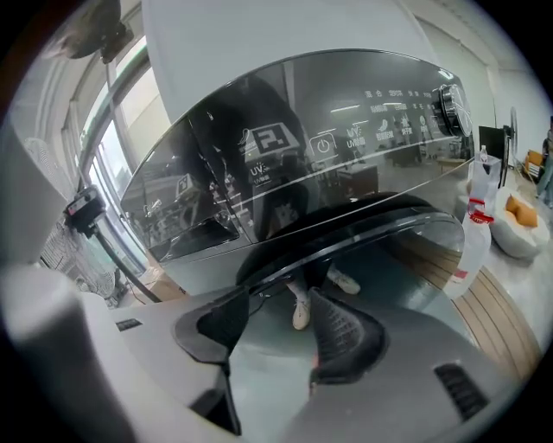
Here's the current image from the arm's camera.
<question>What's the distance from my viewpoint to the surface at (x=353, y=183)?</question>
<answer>approximately 9 cm</answer>
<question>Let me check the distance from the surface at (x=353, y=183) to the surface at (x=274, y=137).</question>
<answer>approximately 7 cm</answer>
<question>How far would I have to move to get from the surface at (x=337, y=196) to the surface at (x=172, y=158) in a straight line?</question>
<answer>approximately 15 cm</answer>
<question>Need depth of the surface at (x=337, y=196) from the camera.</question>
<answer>approximately 10 cm</answer>
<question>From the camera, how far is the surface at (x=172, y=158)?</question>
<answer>approximately 9 cm</answer>
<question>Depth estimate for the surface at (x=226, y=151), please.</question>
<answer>approximately 9 cm</answer>
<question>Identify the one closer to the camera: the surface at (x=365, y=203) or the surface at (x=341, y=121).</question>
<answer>the surface at (x=341, y=121)</answer>
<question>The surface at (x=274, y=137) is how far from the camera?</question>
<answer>approximately 8 cm</answer>
